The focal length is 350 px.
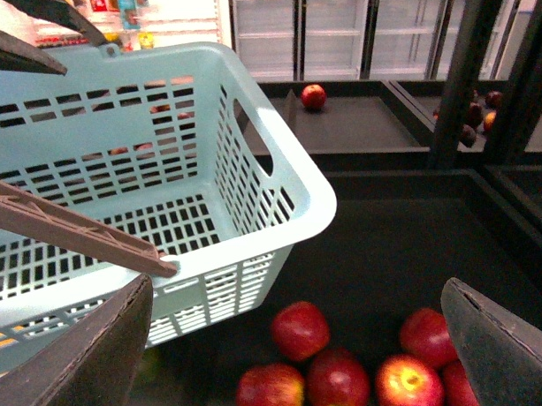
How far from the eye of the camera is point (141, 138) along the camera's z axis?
42.9 cm

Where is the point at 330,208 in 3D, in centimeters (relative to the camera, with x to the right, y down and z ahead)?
(4.0, 0.4, 23.7)

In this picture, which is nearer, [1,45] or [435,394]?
[1,45]

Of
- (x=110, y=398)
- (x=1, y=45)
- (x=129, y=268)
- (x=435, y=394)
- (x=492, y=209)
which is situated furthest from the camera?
(x=492, y=209)

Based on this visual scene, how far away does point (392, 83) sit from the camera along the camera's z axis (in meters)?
1.079

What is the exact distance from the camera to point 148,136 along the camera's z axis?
431 millimetres

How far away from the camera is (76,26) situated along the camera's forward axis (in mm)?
338

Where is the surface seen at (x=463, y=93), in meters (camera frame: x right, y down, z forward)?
(0.396, -0.226, 0.726)

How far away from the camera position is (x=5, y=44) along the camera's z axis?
0.252 metres

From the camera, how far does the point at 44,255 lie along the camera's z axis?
41.0 cm

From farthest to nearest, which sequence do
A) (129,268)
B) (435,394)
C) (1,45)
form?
(435,394), (1,45), (129,268)

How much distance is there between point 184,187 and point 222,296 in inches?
8.47

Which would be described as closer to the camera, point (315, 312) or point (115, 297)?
point (115, 297)

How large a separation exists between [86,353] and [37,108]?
1.266 feet

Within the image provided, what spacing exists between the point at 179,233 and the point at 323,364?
236 mm

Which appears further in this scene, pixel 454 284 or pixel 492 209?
pixel 492 209

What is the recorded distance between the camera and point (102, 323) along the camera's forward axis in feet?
0.247

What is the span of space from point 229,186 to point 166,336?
0.184m

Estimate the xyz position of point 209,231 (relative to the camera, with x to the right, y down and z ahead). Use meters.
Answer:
(-0.077, 0.036, 0.445)

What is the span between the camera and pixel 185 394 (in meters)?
0.395

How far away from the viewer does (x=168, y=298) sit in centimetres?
24.2

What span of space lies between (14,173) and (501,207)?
0.824 metres
